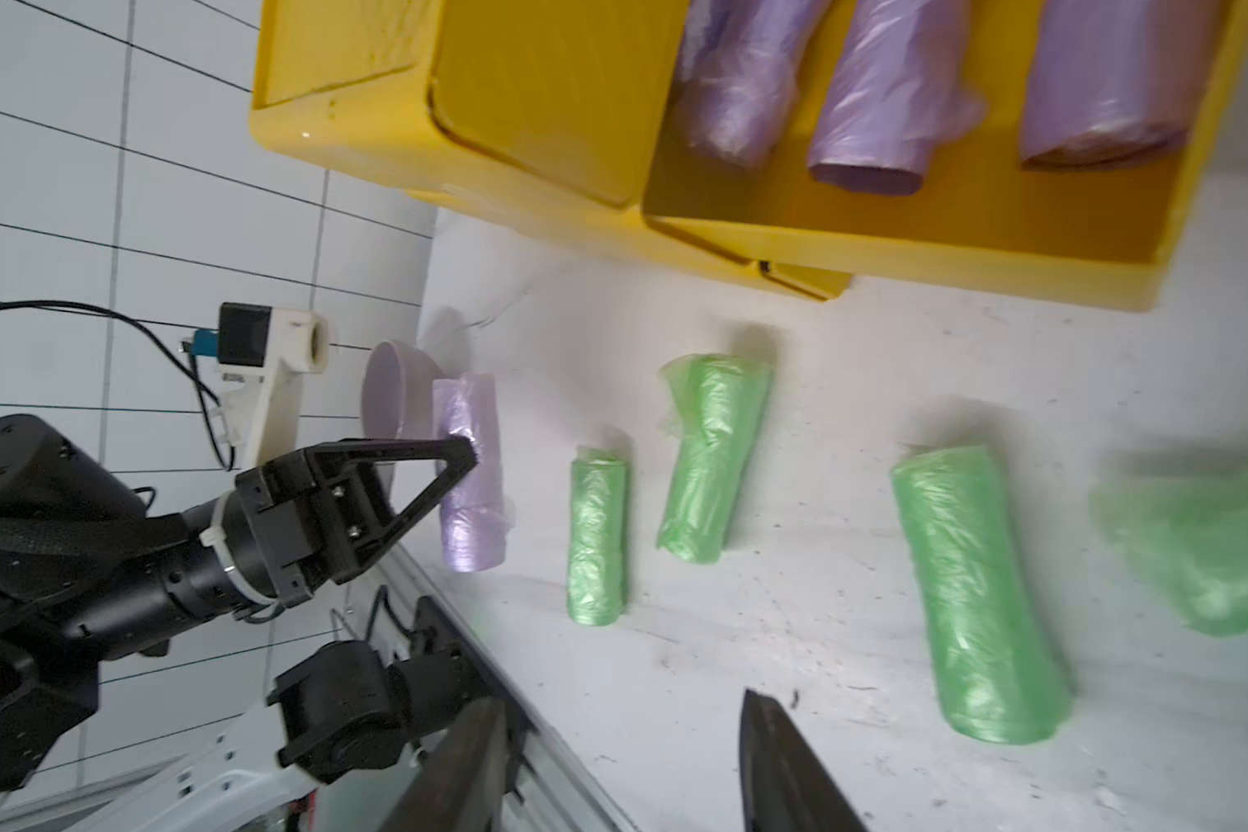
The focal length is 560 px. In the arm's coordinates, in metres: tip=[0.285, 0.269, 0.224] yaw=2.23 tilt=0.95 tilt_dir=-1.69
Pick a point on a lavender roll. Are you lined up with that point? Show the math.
Lavender roll: pixel (900, 106)
Spot straight below the gripper: (939, 603)
Offset right in the image ≈ 0.023 m, ignoring height (the point only appears left of the landing spot because of the viewpoint)
Offset up in the image ≈ 0.145 m
Image right, in the arm's axes = (cos(yaw), sin(yaw)) = (cos(2.23), sin(2.23)) = (-0.612, 0.790)
Image up, in the arm's axes = (-sin(yaw), cos(yaw)) = (-0.790, -0.612)
Move = offset right · image right + offset up · image up = 0.023 · (-0.612, 0.790) + 0.145 · (-0.790, -0.612) = (-0.129, -0.071) m
Target = tip + move = (0.285, 0.269) + (-0.129, -0.071) = (0.156, 0.198) m
Distance to move = √((-0.129)² + (-0.071)²) = 0.147 m
Lined up (within 0.02 m)? 0.147 ≥ 0.02, so no
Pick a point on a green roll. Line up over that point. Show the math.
Green roll: pixel (1004, 697)
Spot straight below the gripper: (939, 603)
Offset right in the image ≈ 0.019 m
Offset up in the image ≈ -0.029 m
Image right, in the arm's axes = (cos(yaw), sin(yaw)) = (cos(2.23), sin(2.23)) = (-0.612, 0.790)
Image up, in the arm's axes = (-sin(yaw), cos(yaw)) = (-0.790, -0.612)
Move = offset right · image right + offset up · image up = 0.019 · (-0.612, 0.790) + (-0.029) · (-0.790, -0.612) = (0.011, 0.033) m
Target = tip + move = (0.285, 0.269) + (0.011, 0.033) = (0.296, 0.302) m
Distance to move = √(0.011² + 0.033²) = 0.035 m
Lined up before moving (within 0.02 m)? 0.035 ≥ 0.02, so no
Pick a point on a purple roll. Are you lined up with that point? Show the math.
Purple roll: pixel (465, 399)
Spot straight below the gripper: (939, 603)
Offset right in the image ≈ -0.216 m
Offset up in the image ≈ 0.090 m
Image right, in the arm's axes = (cos(yaw), sin(yaw)) = (cos(2.23), sin(2.23)) = (-0.612, 0.790)
Image up, in the arm's axes = (-sin(yaw), cos(yaw)) = (-0.790, -0.612)
Move = offset right · image right + offset up · image up = -0.216 · (-0.612, 0.790) + 0.090 · (-0.790, -0.612) = (0.061, -0.226) m
Target = tip + move = (0.285, 0.269) + (0.061, -0.226) = (0.346, 0.043) m
Distance to move = √(0.061² + (-0.226)²) = 0.234 m
Lined up (within 0.02 m)? 0.234 ≥ 0.02, so no
